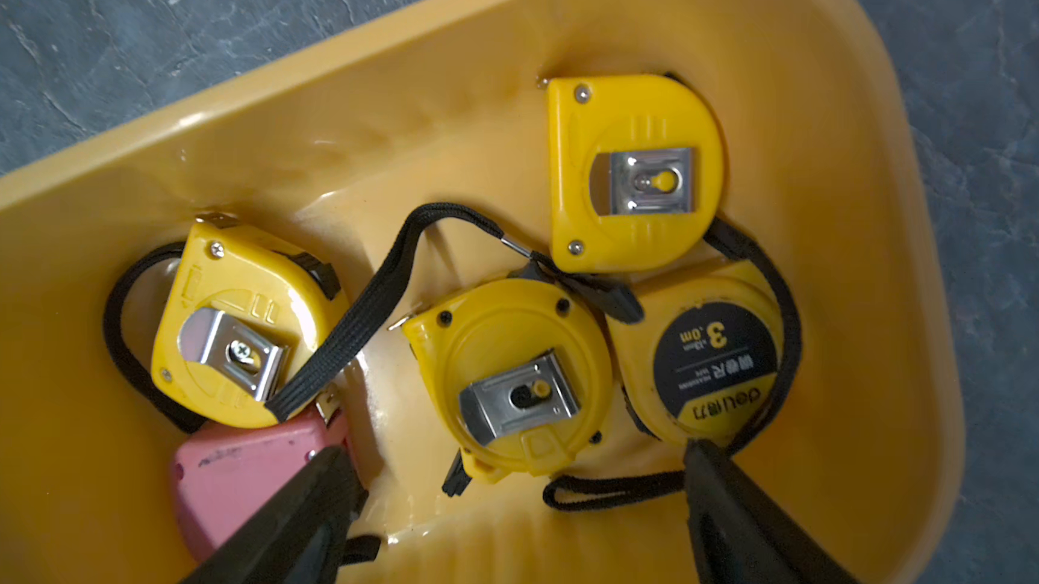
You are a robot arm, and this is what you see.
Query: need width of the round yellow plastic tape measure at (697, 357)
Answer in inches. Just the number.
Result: 2.1
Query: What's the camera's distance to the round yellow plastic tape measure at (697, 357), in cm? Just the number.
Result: 13.0
